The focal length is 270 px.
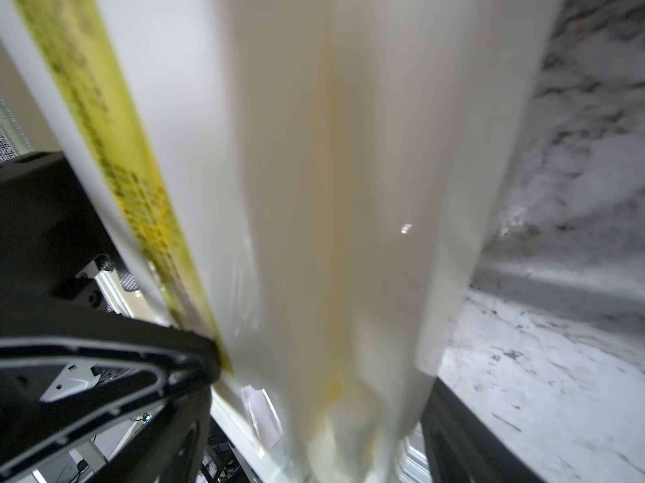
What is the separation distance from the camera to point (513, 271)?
0.102m

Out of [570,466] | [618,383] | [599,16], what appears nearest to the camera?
[599,16]

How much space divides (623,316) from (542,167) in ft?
0.168

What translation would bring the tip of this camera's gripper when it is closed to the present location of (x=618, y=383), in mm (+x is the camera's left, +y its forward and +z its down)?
(-104, 1, -3)

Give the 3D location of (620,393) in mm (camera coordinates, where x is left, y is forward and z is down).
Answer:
(-103, 98, 49)

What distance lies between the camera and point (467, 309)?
121 millimetres

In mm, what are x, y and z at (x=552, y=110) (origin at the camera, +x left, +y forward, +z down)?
(-64, 77, -34)

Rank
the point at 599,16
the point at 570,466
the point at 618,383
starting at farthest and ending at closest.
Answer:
the point at 570,466 > the point at 618,383 > the point at 599,16

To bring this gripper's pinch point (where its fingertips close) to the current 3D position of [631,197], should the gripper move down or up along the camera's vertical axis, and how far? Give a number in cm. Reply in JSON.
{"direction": "up", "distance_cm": 5.9}

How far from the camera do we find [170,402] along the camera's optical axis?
7.8 cm

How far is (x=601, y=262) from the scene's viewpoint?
0.279 ft

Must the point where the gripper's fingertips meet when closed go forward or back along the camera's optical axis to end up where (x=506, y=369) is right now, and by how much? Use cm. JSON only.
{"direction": "forward", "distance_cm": 2.5}

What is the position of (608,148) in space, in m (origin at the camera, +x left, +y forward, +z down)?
(-0.076, 0.073, -0.023)

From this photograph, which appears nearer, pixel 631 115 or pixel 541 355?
pixel 631 115

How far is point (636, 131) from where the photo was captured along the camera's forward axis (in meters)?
0.069

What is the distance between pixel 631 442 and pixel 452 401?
0.272 ft

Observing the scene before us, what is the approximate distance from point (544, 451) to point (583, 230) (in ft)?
0.341

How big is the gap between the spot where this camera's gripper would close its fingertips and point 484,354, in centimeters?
8.0

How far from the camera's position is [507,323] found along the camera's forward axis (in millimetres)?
112

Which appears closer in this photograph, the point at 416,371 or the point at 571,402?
the point at 416,371

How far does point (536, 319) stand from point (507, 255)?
0.026m

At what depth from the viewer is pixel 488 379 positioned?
5.11 inches

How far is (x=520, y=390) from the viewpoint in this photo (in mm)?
122

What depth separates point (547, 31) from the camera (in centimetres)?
7.0

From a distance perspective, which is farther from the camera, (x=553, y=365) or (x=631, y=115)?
(x=553, y=365)

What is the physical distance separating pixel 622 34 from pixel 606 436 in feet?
0.420

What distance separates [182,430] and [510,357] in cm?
12.6
